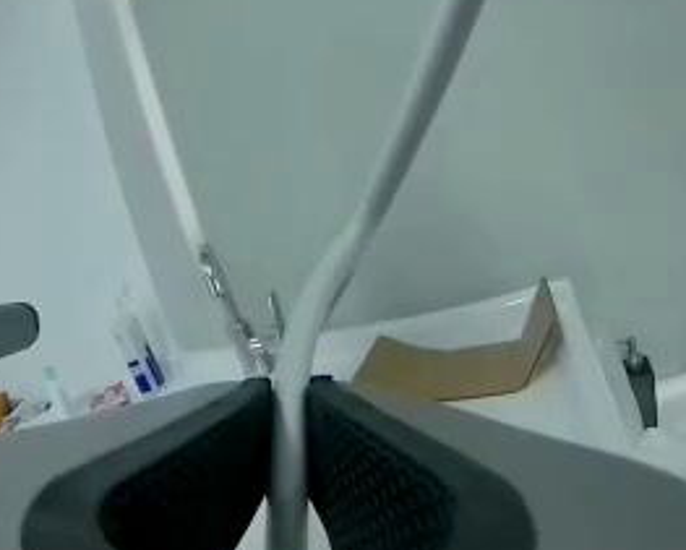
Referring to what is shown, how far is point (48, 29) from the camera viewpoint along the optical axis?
739 mm

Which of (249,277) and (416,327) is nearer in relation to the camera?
(416,327)

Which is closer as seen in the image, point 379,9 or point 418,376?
point 418,376

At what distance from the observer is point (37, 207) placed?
948 millimetres

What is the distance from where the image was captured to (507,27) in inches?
23.60

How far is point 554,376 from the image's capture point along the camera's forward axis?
45.0cm

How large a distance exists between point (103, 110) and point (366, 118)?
618 mm

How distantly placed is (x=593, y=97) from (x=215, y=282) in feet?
2.331

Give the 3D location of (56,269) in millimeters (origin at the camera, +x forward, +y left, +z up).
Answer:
(990, 833, -23)

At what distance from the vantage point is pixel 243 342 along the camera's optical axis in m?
0.672

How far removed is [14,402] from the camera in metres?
1.306

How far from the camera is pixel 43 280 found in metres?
1.040

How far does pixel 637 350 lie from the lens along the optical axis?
28.01 inches

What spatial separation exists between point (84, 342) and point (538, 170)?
1.238m

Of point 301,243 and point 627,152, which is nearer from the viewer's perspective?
point 627,152

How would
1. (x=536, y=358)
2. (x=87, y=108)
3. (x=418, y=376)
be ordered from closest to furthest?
(x=536, y=358) → (x=418, y=376) → (x=87, y=108)

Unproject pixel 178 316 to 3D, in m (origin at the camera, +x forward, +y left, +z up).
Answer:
(0.878, 0.375, -0.108)

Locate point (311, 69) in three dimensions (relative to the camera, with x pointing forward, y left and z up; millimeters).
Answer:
(734, 59, 424)

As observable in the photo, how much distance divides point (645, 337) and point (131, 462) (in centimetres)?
91.5

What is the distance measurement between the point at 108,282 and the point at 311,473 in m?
0.986

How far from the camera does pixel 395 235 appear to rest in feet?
2.629

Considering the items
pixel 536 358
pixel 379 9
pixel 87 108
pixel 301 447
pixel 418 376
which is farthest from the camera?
pixel 87 108

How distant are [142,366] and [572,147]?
93.3 cm
